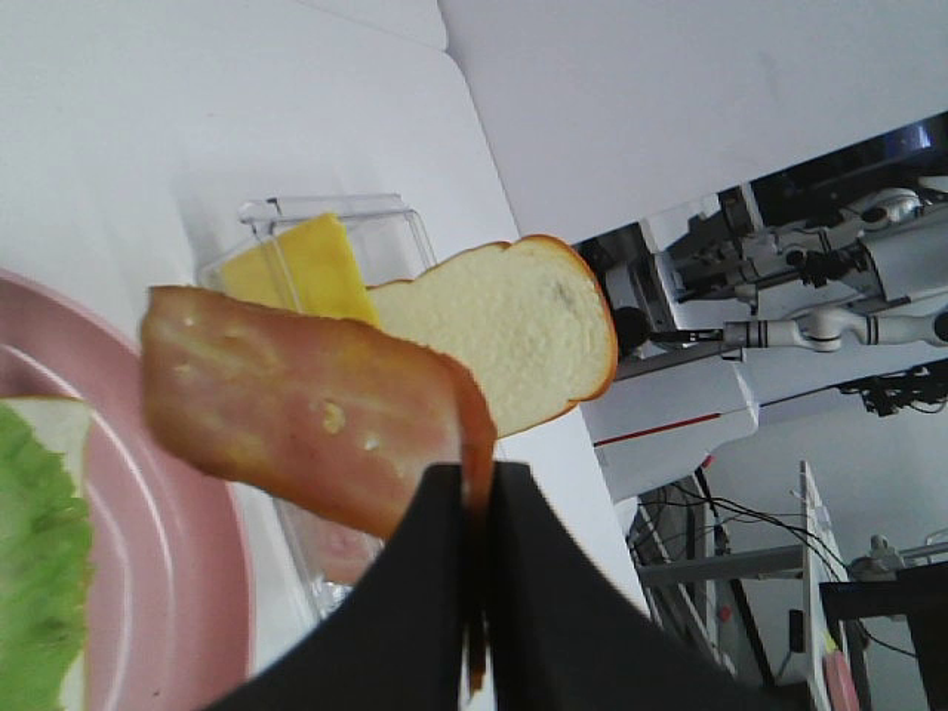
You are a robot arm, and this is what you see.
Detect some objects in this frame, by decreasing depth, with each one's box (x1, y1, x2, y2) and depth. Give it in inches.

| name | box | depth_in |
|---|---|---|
| clear plastic container | [197, 194, 435, 621] | 16.5 |
| bread slice | [369, 236, 618, 435] | 15.2 |
| yellow cheese slice | [221, 213, 379, 327] | 11.6 |
| pink plate | [0, 271, 252, 711] | 10.0 |
| bread slice | [0, 395, 92, 711] | 8.8 |
| green lettuce | [0, 403, 92, 711] | 8.2 |

